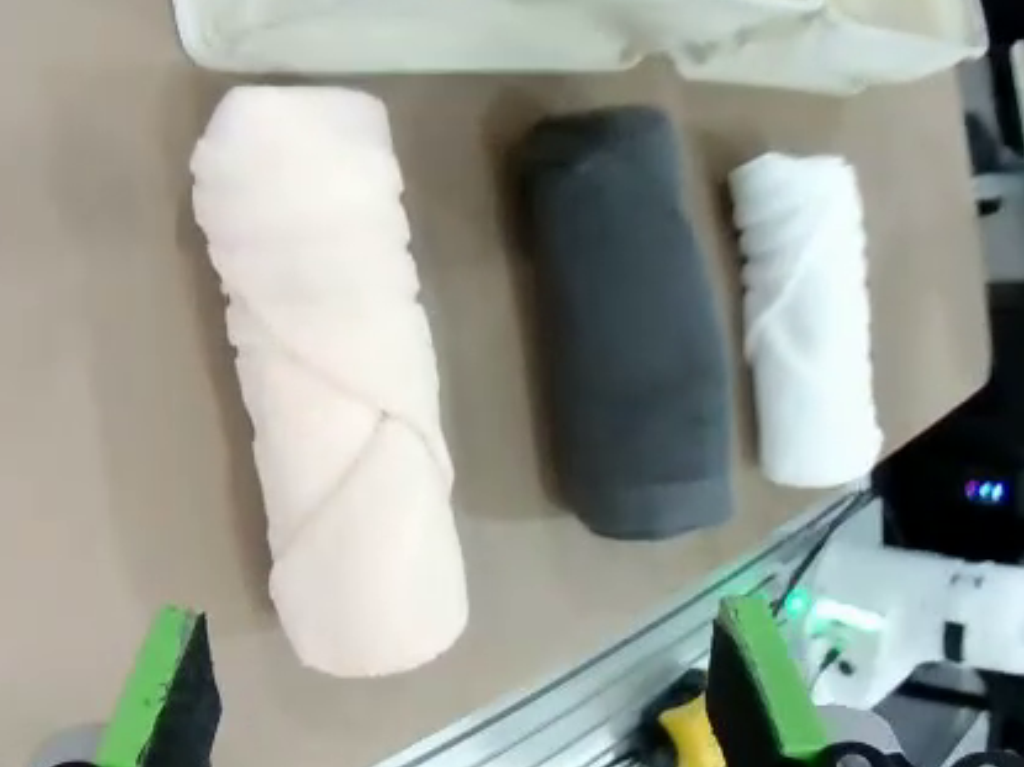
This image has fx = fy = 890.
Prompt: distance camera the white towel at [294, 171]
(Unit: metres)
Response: I'd estimate 0.287 metres.

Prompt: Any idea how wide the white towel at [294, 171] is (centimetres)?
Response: 6.9 centimetres wide.

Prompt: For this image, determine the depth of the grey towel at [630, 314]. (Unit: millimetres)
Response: 396 millimetres.

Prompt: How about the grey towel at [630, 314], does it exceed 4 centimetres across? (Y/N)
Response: Y

